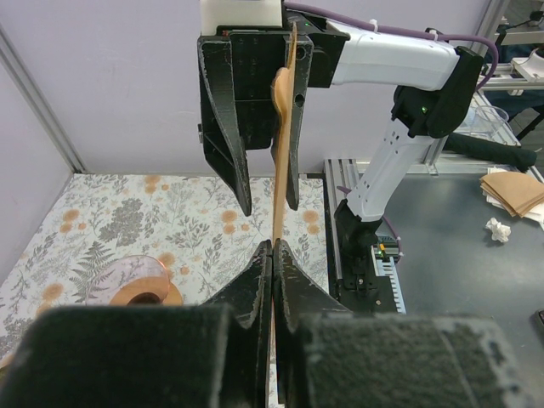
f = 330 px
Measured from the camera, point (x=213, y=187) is 90.2 cm away.
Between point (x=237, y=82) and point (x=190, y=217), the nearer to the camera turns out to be point (x=237, y=82).
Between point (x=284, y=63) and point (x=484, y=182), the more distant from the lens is point (x=484, y=182).
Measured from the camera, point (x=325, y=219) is 82.4 cm away.
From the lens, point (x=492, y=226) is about 78.7 cm away.
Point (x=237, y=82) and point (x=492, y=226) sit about 77.4 cm from each other.
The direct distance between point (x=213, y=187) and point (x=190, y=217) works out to 11.3 cm.
